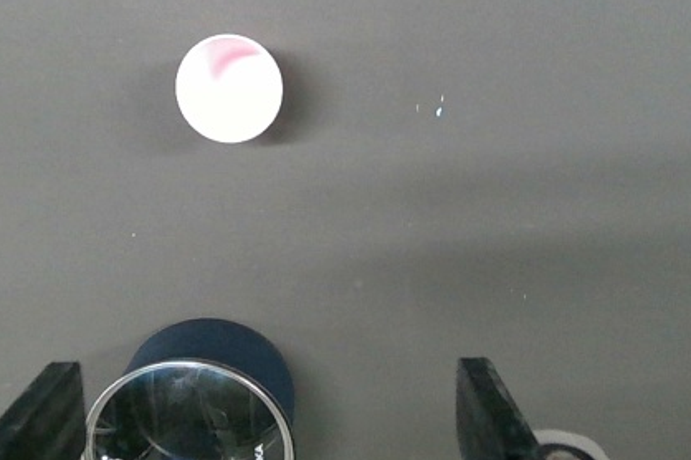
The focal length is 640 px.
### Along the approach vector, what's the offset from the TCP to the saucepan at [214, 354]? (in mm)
Ignoring sideways offset, the saucepan at [214, 354] is ahead of the fingertips along the gripper's axis by 347 millimeters.

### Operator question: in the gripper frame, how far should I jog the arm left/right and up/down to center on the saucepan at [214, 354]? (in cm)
The alignment correction needed for the saucepan at [214, 354] in the end effector's frame is 7 centimeters to the left and 13 centimeters down.

